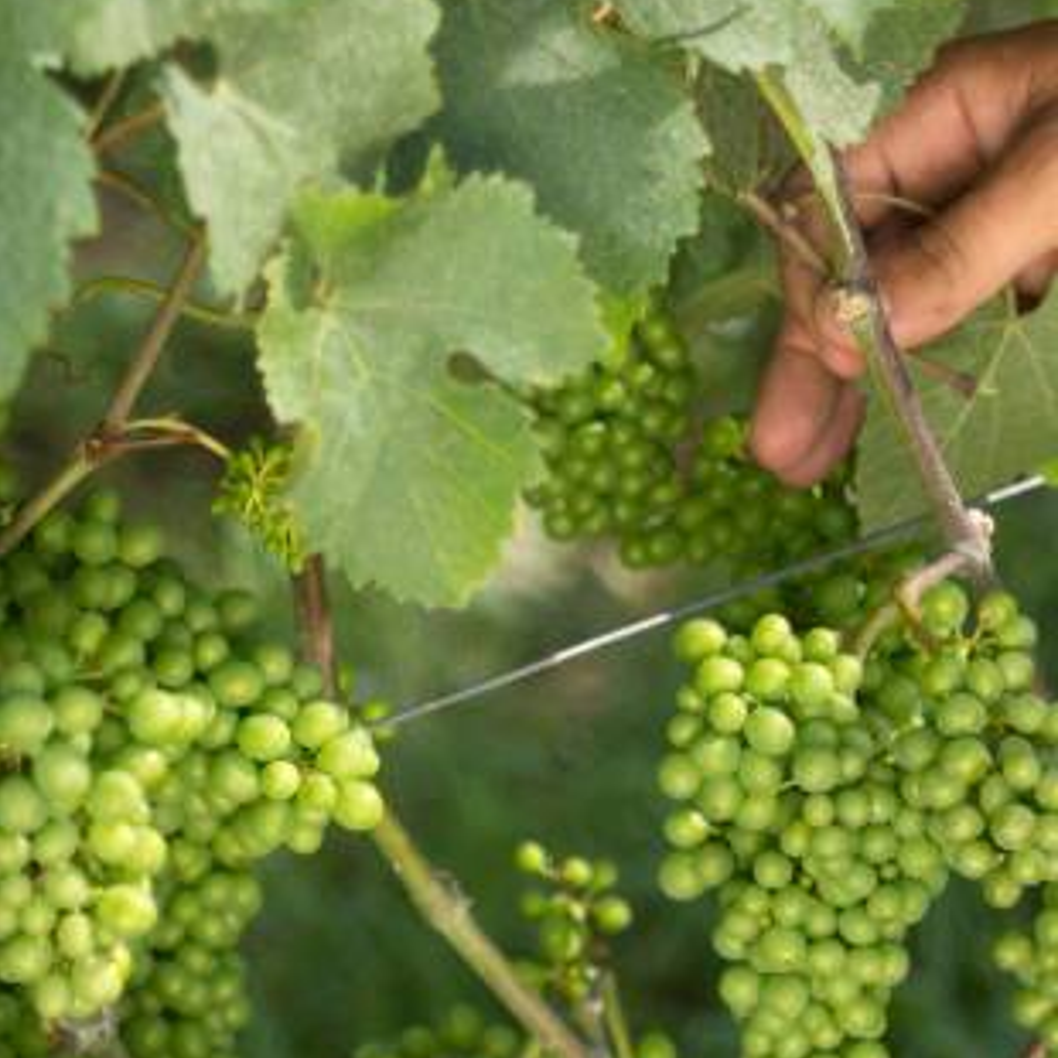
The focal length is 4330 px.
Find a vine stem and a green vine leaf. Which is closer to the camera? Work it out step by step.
Vine stem: pixel (902, 387), depth ≈ 122.7 cm
Green vine leaf: pixel (404, 383), depth ≈ 104.0 cm
Compare the depths: 104.0 < 122.7
Answer: green vine leaf
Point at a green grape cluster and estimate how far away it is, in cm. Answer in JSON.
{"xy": [107, 732], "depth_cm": 112.1}
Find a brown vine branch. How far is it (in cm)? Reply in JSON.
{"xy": [114, 407], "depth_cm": 112.3}
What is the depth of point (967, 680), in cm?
120.8
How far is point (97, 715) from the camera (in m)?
1.104
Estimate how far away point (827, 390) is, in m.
1.403
